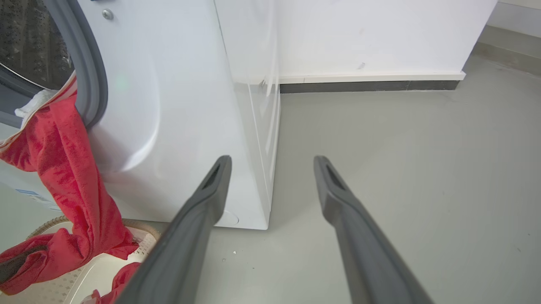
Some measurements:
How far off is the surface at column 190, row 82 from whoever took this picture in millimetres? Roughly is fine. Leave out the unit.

202

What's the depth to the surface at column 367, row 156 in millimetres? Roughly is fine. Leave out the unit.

626

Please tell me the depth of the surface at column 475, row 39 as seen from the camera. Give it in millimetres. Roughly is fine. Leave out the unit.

645

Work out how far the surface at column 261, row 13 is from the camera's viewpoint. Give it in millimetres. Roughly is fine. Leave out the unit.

358

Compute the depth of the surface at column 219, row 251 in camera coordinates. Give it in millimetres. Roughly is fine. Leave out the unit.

483

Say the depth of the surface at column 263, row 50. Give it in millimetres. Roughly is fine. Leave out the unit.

382

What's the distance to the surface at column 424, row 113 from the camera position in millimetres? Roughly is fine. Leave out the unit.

725

